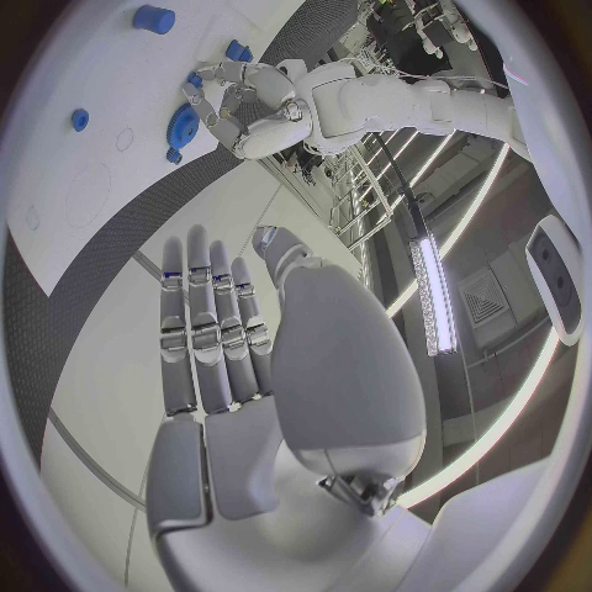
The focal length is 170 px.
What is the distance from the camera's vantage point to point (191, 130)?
0.531 feet

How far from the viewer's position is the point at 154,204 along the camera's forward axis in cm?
21.7

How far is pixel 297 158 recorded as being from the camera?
1.708m

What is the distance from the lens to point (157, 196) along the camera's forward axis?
0.213m

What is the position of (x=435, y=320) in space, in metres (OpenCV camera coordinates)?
(0.526, 0.072, 0.462)

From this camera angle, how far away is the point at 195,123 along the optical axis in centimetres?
15.9

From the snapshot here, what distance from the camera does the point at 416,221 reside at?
563 millimetres

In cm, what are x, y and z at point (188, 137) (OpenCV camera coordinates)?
(-14.2, -17.6, 16.4)

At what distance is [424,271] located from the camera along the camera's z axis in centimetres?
52.0

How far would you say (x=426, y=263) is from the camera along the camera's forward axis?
520 mm

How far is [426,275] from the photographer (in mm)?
514

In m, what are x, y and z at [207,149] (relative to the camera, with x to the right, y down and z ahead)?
(-0.172, -0.242, 0.270)
